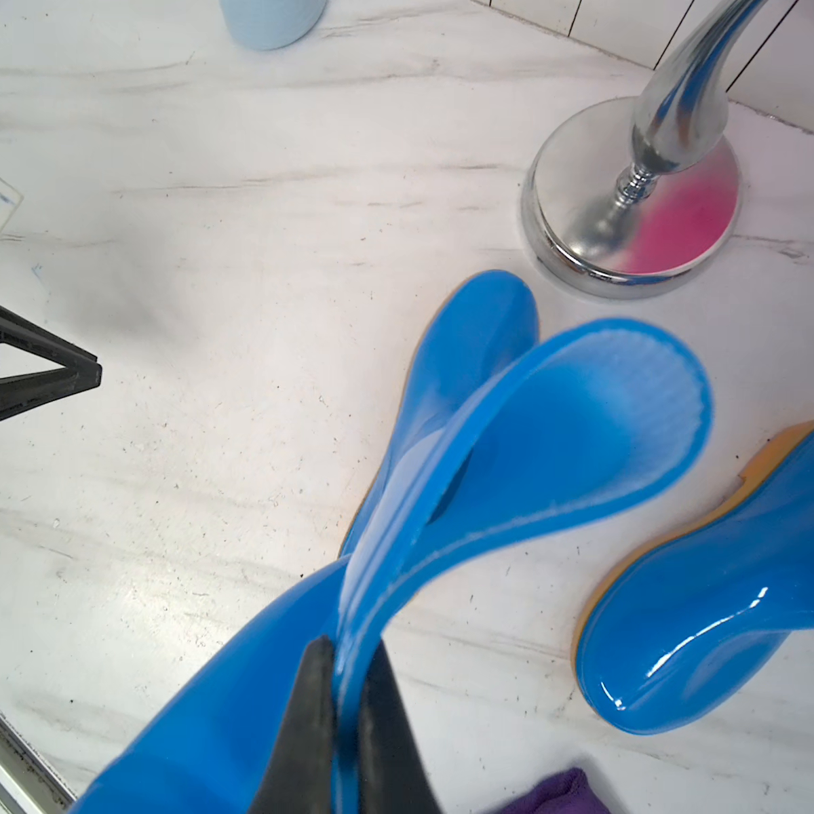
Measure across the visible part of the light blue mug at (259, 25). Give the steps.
Physical size ~ 8.5 cm
Opposite edges: (226, 25), (313, 25)
Apparent size = 313 - 226 = 87 px
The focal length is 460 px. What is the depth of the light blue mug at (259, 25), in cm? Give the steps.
Distance from the camera = focal length * physical size / apparent size = 460 * 8.5 / 87 = 44.9 cm
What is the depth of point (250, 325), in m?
0.391
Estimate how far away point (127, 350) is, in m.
0.403
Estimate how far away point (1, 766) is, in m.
0.350
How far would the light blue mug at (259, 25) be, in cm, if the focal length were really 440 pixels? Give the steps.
Distance from the camera = focal length * physical size / apparent size = 440 * 8.5 / 87 = 43.0 cm
